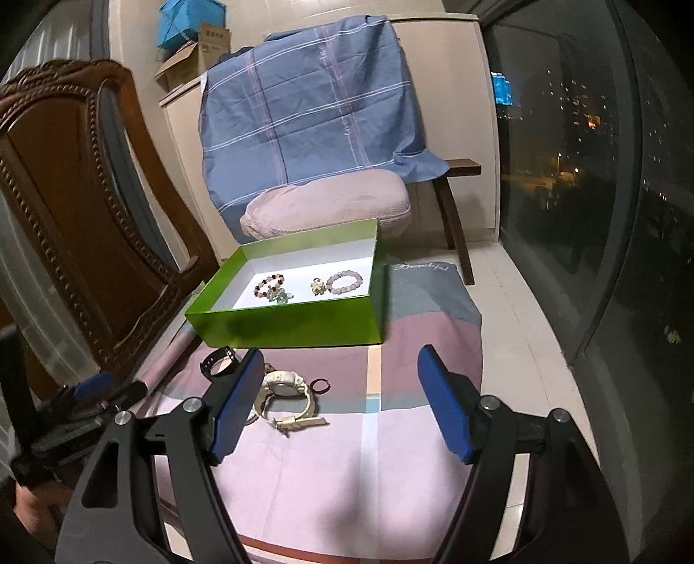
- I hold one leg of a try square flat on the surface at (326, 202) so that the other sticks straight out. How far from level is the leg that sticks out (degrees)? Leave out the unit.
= 87
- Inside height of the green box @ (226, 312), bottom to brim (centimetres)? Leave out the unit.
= 7
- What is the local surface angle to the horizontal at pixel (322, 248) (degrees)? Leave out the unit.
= 81
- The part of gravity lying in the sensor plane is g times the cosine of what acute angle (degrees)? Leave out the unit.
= 34
